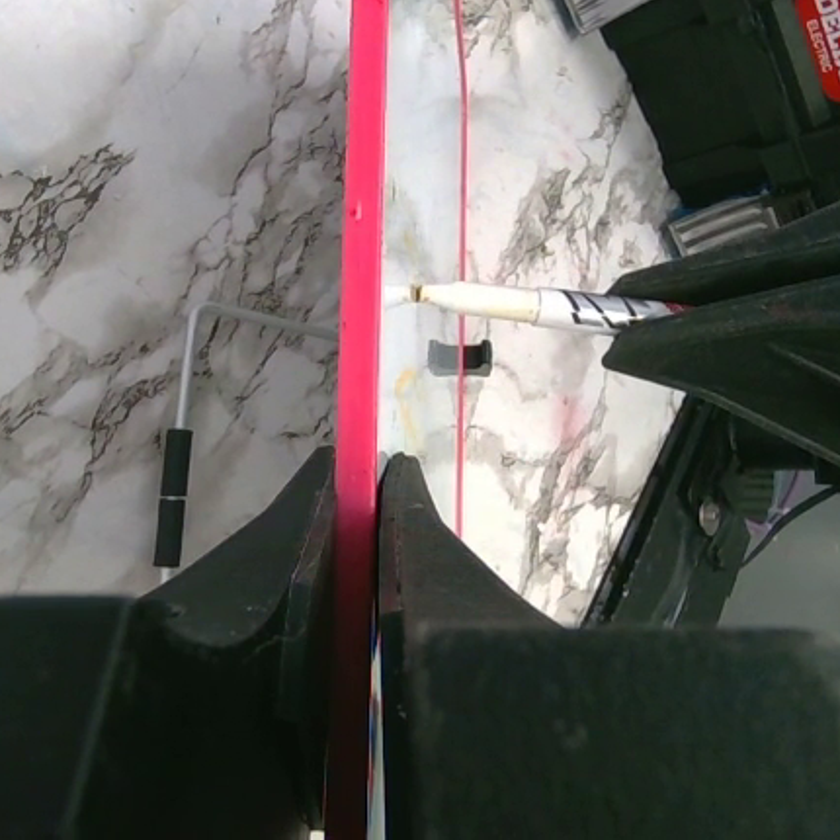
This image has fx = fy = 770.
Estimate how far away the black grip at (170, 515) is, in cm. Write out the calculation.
True span ≈ 5.4 cm
Endpoints: (166, 568), (179, 429)
Span in pixels = √((179 - 166)² + (568 - 429)²) = 140 px
Depth = focal length × true span / span in pixels = 770 × 5.4 / 140 = 29.7 cm
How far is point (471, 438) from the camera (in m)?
0.428
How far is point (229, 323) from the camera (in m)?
0.329
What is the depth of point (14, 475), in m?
0.267
